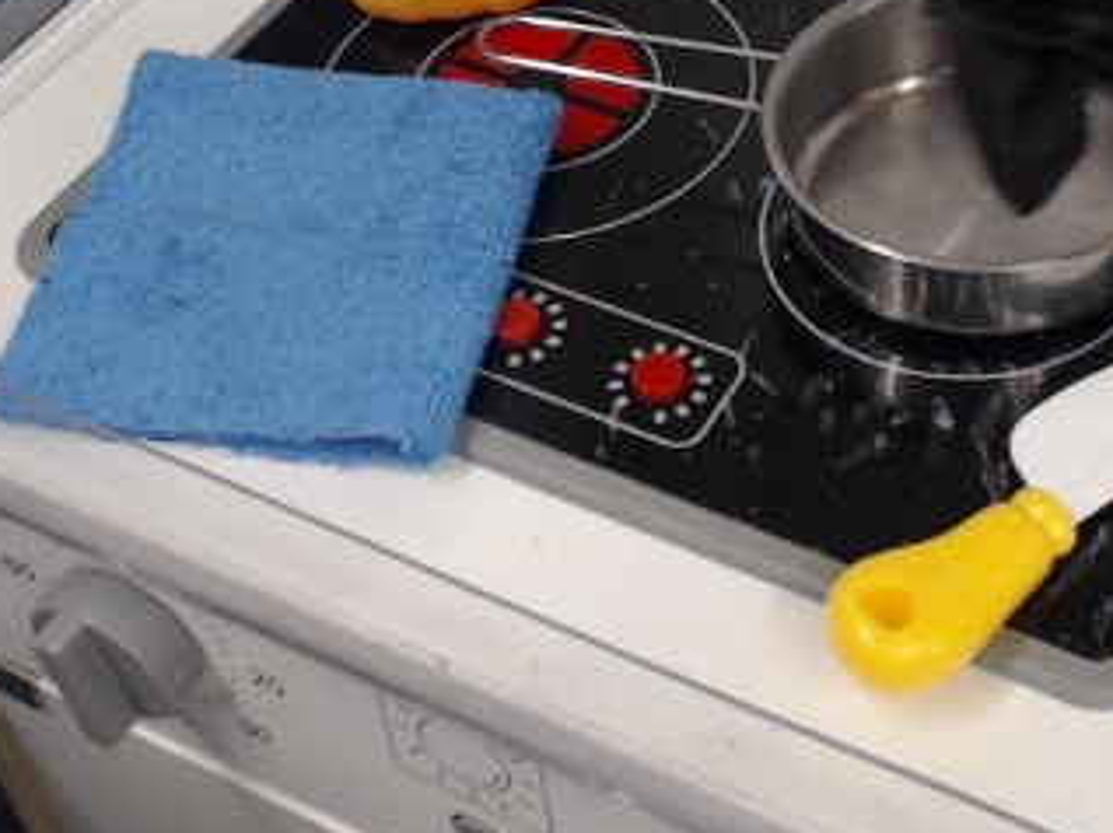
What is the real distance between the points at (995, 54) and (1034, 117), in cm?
2.4
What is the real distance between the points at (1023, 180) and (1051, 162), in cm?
1.0
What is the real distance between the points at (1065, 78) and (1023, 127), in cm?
1.5
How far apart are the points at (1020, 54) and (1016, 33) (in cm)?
0.4
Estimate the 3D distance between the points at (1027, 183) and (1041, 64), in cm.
2.8
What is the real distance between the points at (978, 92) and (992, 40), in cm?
1.6
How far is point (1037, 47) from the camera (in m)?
0.397
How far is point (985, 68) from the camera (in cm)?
39.6
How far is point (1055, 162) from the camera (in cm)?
42.6
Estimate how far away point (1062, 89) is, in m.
0.415
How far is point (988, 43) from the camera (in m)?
0.390
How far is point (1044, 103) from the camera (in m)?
0.411
